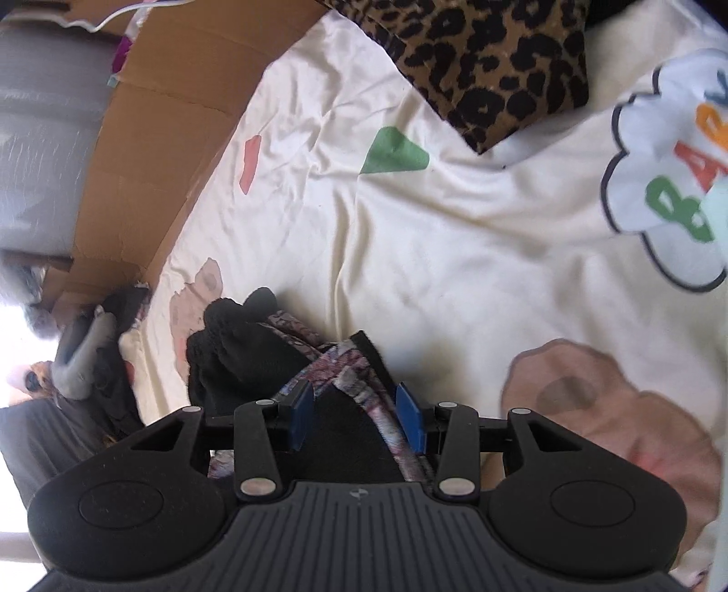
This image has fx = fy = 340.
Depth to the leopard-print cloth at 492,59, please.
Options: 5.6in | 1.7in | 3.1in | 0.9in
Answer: 5.6in
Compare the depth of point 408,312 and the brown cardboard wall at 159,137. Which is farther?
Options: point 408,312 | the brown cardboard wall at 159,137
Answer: the brown cardboard wall at 159,137
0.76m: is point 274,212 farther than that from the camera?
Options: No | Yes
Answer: No
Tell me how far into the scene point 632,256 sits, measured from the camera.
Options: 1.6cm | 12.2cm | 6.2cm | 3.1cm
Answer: 12.2cm
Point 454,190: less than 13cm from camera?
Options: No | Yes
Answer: No
